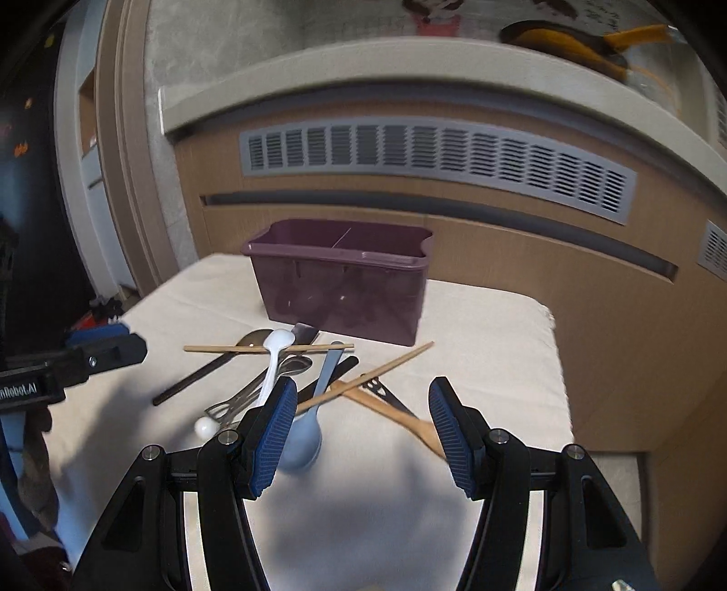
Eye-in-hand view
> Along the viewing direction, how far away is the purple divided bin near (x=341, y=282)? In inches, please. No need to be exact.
10 inches
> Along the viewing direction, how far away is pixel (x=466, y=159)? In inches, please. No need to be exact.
11 inches
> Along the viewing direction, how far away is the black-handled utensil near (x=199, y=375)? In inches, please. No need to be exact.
10 inches
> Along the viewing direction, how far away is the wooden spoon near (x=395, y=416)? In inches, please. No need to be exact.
9 inches
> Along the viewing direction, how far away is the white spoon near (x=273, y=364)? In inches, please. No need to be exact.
10 inches
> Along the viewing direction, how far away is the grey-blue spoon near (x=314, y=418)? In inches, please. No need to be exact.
9 inches
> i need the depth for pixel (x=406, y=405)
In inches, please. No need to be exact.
9 inches
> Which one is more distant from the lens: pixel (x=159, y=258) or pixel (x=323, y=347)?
pixel (x=159, y=258)
